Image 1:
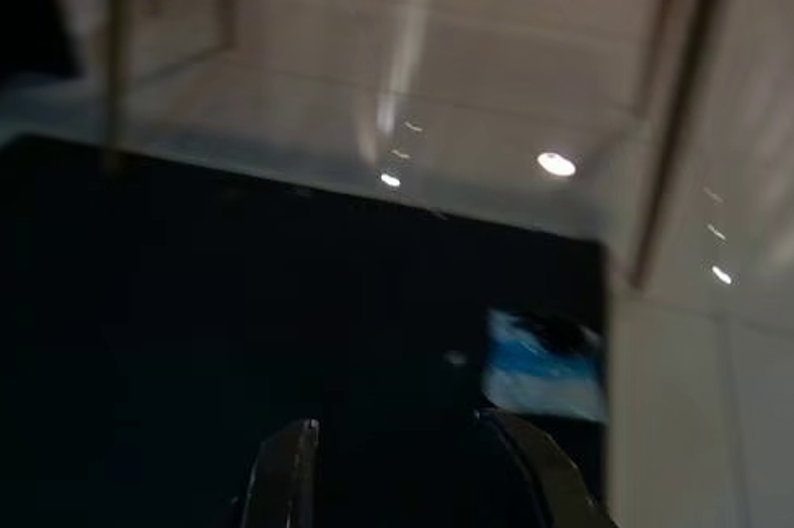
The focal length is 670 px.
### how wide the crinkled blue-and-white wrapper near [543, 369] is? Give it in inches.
6.9 inches

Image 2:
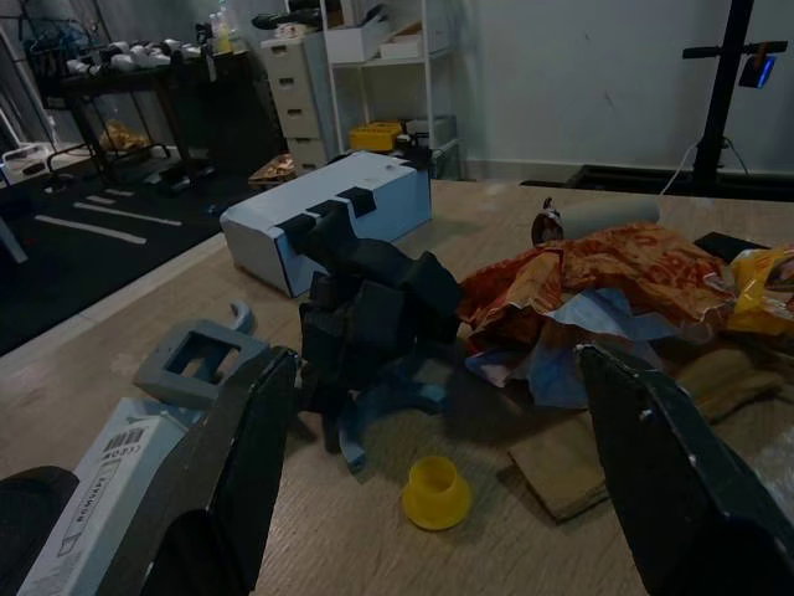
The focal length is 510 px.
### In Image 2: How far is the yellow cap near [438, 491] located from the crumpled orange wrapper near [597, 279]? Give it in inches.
5.0 inches

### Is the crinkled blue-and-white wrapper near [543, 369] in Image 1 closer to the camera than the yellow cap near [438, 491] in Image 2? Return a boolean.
false

